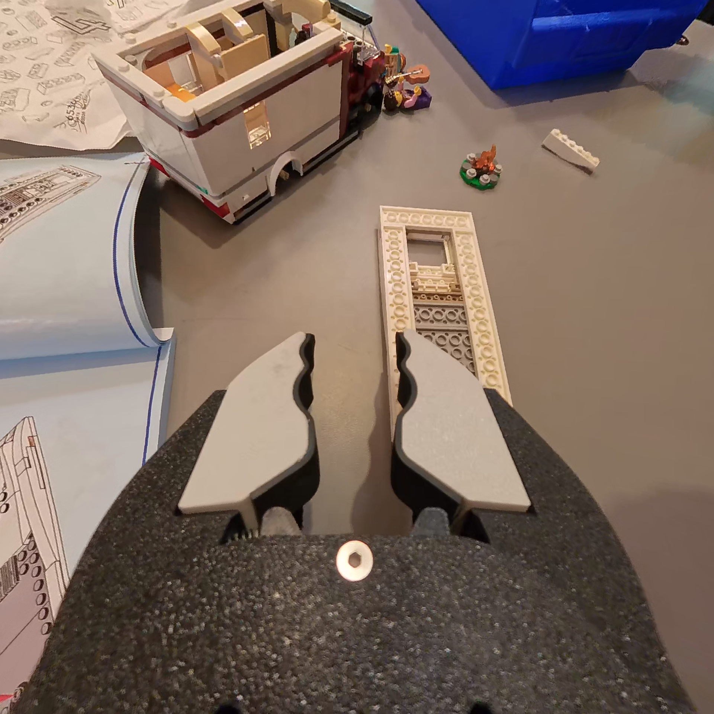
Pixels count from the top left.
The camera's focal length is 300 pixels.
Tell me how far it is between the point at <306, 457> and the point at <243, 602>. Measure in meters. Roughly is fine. Approx. 0.03 m
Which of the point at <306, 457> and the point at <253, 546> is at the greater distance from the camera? The point at <306, 457>
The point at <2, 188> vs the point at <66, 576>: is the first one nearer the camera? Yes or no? No
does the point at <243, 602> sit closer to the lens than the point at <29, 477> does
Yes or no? Yes
